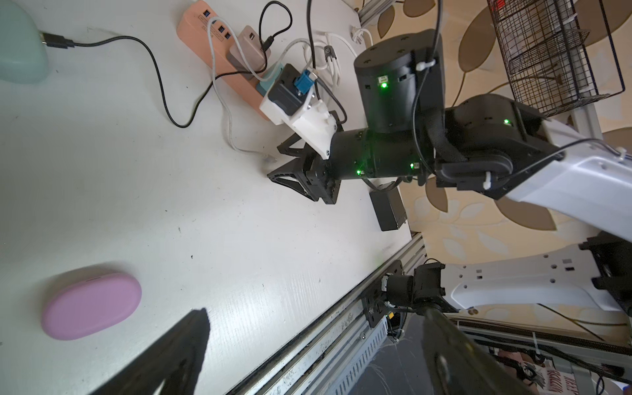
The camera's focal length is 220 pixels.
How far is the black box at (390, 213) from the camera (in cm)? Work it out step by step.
Actual size ~ 9.3 cm
Edges: (383, 191), (396, 229)
Size in pixels = sqrt((396 - 383)**2 + (229 - 191)**2) = 40 px
Depth = focal length * actual size / size in pixels = 220 * 9.3 / 40 = 51.2 cm
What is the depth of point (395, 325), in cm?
51.0
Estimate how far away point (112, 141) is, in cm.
22.1
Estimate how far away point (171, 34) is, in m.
0.28
